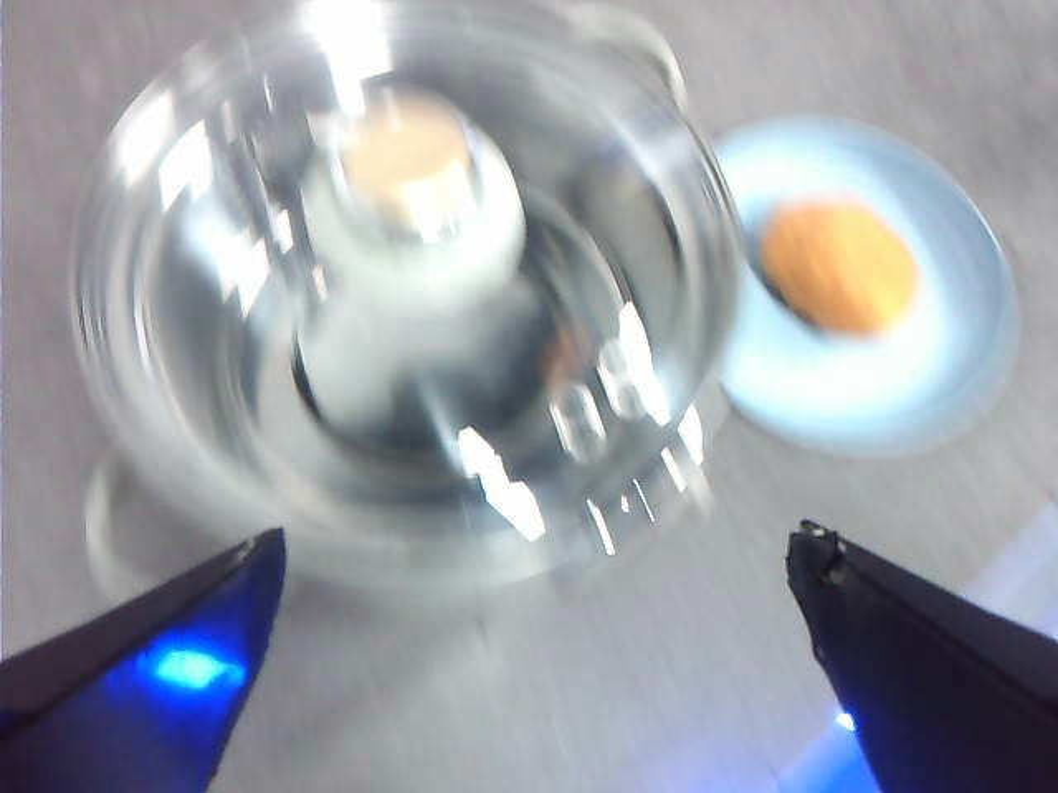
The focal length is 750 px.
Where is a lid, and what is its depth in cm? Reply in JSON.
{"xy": [415, 281], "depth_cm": 25.5}
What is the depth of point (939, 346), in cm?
42.8
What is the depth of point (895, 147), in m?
0.463
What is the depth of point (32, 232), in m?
0.428
